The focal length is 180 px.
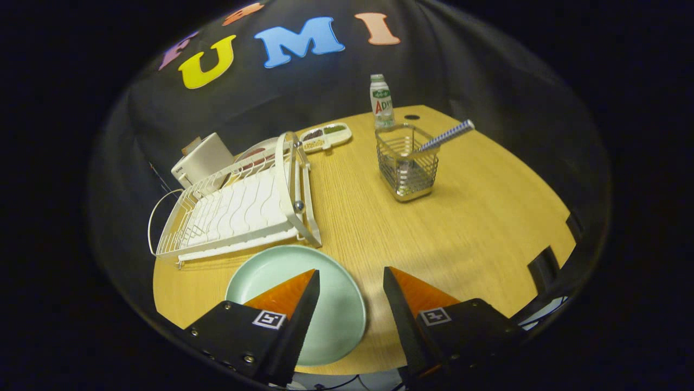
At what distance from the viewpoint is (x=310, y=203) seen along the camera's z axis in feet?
1.003

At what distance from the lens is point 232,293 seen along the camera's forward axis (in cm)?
19.3

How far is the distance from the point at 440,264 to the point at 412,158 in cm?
16.2

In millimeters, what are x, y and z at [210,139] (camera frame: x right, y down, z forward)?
(-453, -232, 402)

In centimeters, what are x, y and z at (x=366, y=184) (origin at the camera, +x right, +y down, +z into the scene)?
(3.0, -3.9, 34.2)

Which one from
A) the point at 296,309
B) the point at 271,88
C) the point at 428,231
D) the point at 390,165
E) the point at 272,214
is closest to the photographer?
the point at 296,309

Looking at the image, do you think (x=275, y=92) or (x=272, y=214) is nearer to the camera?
(x=272, y=214)

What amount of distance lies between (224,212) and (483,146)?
2.277 feet

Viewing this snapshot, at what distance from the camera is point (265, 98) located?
1.776 ft

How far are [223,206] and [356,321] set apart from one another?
403 millimetres

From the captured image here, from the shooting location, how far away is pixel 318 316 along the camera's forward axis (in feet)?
0.562

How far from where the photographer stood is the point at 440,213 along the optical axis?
25.2cm

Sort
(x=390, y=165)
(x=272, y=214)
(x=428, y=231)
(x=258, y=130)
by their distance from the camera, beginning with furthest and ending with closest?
(x=258, y=130) → (x=272, y=214) → (x=390, y=165) → (x=428, y=231)

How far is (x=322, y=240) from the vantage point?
265mm

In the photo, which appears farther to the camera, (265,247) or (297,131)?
(297,131)

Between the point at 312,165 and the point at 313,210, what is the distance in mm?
176

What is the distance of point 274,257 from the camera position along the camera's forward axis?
0.245m

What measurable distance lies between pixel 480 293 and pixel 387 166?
254 mm

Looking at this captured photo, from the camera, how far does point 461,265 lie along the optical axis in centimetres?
18.0

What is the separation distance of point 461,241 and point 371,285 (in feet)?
0.455

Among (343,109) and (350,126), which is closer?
(350,126)

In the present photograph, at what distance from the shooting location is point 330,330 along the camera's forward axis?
153 millimetres

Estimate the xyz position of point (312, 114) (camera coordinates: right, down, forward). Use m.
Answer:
(-0.170, -0.436, 0.670)
